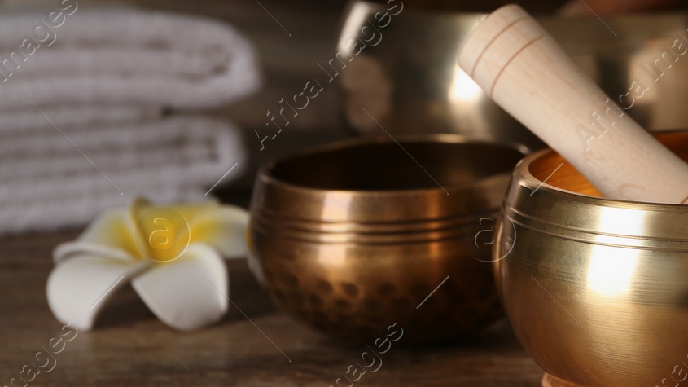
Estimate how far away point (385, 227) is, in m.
0.816
